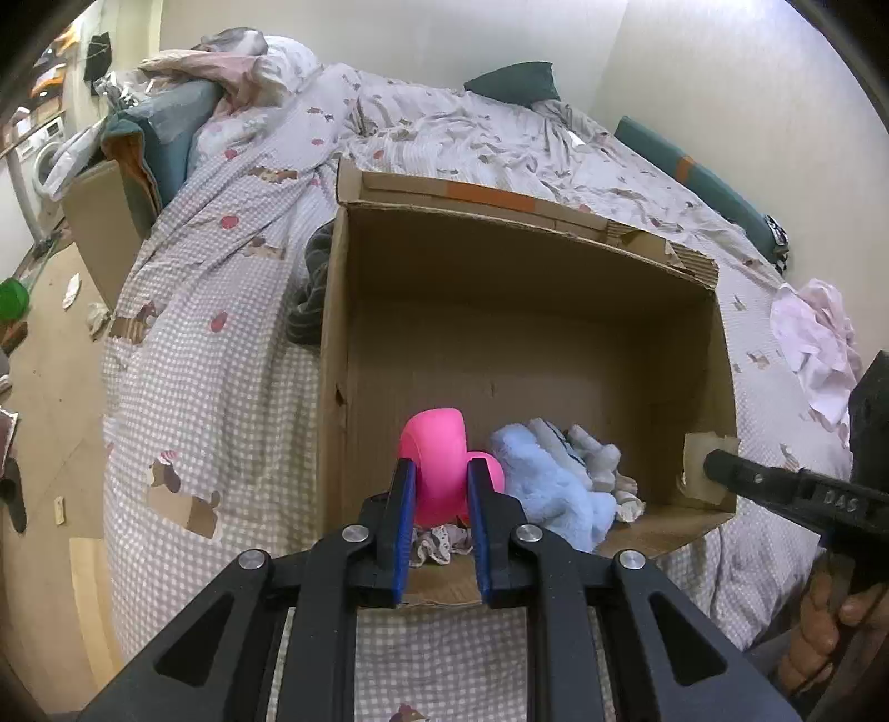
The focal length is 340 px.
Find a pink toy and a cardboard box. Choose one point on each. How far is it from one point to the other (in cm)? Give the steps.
Pink toy: pixel (433, 437), depth ≈ 12.1 cm
Cardboard box: pixel (501, 319), depth ≈ 26.7 cm
Difference across the image ≈ 8.5 cm
Depth difference = 26.7 − 12.1 = 14.6 cm
Distance = √(difference across the image² + depth difference²) = √(8.5² + 14.6²) = 16.9 cm
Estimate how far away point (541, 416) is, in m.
0.257
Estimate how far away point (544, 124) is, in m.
1.043
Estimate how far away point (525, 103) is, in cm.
111.7
